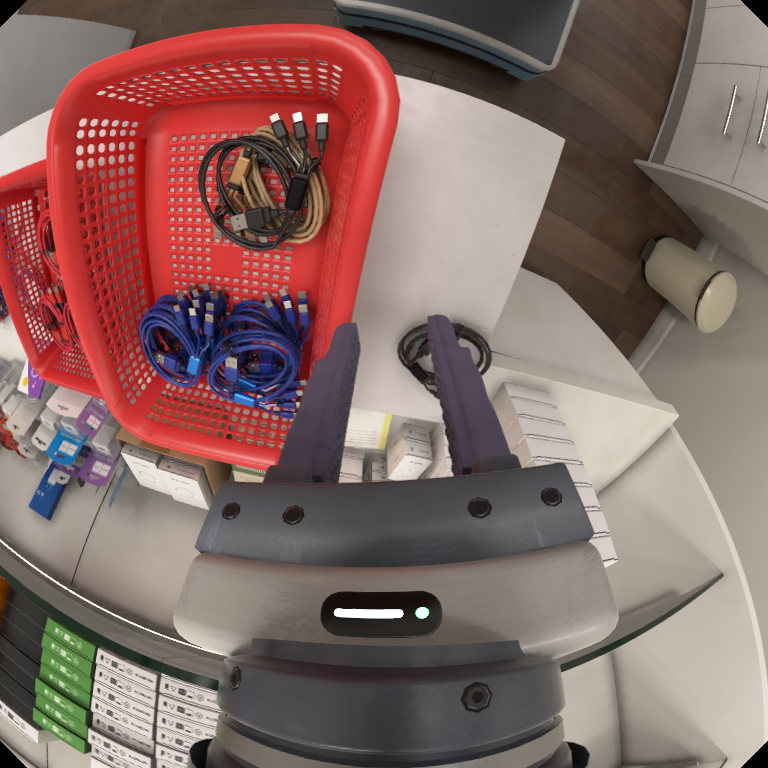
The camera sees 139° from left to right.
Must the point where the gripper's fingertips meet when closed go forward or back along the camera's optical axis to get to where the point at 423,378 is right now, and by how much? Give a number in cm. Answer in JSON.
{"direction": "forward", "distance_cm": 17.7}

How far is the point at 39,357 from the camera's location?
0.249 m

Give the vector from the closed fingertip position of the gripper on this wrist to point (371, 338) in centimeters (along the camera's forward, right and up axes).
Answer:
(15.8, -1.8, 2.0)

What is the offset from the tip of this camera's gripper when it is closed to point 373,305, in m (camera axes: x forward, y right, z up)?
(0.133, -0.015, 0.049)

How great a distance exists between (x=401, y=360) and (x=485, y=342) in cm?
9.1

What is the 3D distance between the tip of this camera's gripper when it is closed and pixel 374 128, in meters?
0.109

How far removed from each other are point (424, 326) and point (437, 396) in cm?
9.9

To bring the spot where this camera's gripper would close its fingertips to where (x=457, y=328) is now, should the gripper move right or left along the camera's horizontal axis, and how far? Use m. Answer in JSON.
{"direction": "right", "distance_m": 0.068}

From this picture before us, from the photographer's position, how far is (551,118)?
2.070ft

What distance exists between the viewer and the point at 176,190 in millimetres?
206

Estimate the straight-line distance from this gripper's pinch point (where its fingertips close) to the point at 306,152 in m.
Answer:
0.147

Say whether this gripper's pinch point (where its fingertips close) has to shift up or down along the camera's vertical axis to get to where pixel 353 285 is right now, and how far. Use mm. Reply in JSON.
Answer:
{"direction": "up", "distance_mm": 31}

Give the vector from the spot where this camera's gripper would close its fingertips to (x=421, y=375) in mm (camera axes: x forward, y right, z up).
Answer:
(174, 36, -18)

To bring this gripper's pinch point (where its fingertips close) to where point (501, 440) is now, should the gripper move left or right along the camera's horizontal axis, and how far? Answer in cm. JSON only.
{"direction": "right", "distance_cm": 2.8}

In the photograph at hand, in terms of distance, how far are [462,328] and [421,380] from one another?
75 mm

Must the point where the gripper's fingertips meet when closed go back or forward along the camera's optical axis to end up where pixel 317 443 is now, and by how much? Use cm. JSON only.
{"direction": "back", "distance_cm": 7.5}

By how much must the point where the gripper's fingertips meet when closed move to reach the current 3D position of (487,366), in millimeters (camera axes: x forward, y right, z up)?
(167, 109, -8)

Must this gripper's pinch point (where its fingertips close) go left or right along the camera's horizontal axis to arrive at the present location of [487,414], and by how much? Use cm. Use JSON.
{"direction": "right", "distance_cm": 2.6}

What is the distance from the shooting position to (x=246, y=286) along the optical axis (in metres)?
0.278

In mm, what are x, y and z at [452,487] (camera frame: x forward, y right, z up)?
(60, 14, -21)
